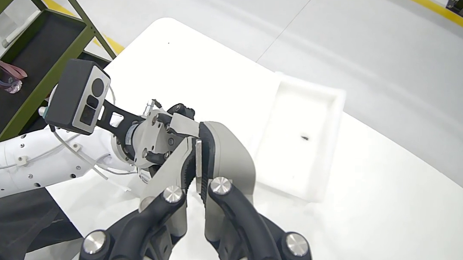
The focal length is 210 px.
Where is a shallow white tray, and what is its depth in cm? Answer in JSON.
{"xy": [323, 107], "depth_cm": 45.6}
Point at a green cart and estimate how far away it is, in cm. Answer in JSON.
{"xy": [21, 69], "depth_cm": 88.2}
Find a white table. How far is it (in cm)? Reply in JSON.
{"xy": [387, 198], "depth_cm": 39.1}
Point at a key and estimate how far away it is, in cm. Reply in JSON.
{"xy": [199, 161], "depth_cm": 11.6}
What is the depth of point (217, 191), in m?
0.086
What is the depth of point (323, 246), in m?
0.383
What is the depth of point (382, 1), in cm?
131.3
